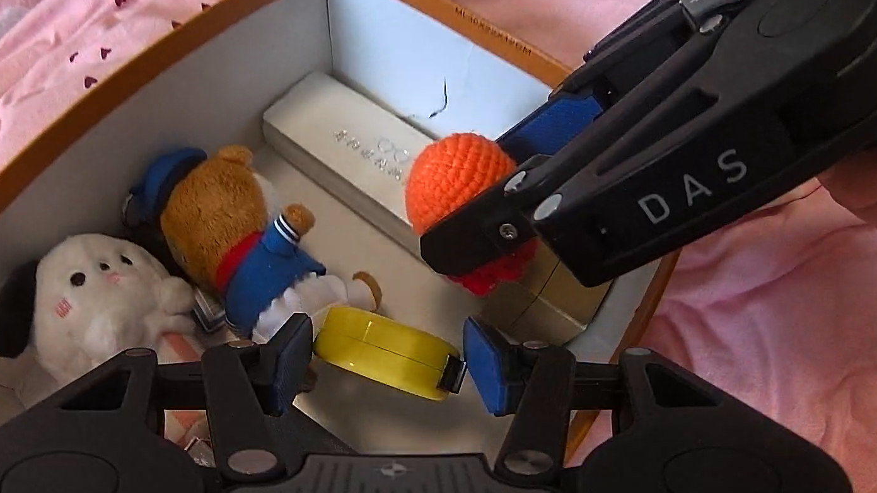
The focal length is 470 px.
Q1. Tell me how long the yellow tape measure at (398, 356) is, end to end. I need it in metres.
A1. 0.048 m

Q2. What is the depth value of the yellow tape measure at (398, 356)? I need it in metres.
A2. 0.141 m

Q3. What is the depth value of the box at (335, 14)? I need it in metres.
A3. 0.238 m

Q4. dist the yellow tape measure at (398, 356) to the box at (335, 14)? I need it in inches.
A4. 7.2 in

